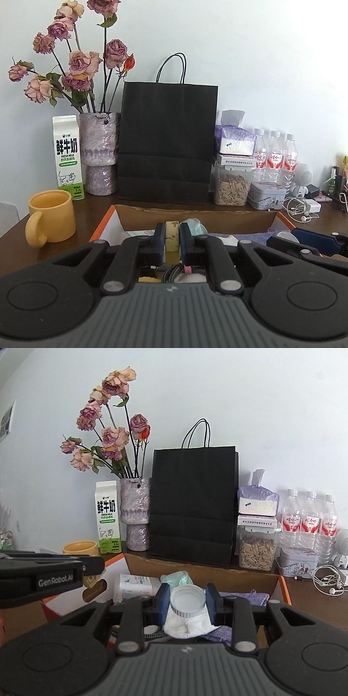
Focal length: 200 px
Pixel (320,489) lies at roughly forty-eight centimetres from the camera.
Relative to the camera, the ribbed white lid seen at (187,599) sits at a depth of twelve centimetres.
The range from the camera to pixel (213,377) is fifty-five centimetres.
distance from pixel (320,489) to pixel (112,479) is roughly seventy-six centimetres
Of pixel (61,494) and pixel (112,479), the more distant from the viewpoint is pixel (61,494).
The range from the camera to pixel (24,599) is seven centimetres.
